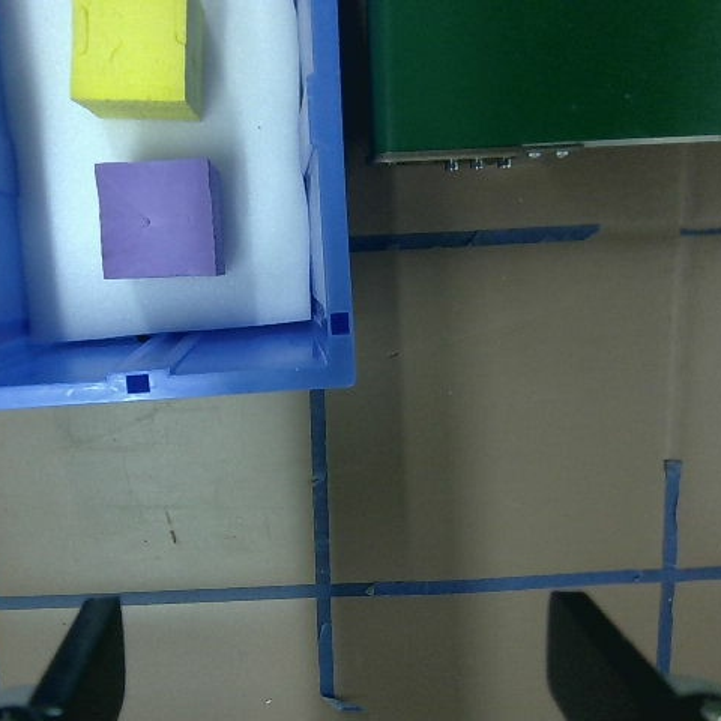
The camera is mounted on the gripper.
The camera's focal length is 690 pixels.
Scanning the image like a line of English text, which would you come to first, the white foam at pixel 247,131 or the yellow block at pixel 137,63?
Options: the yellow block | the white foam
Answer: the yellow block
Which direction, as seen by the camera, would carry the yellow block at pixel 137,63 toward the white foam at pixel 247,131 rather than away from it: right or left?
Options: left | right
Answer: right
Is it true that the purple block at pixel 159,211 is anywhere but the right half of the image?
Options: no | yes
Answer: yes
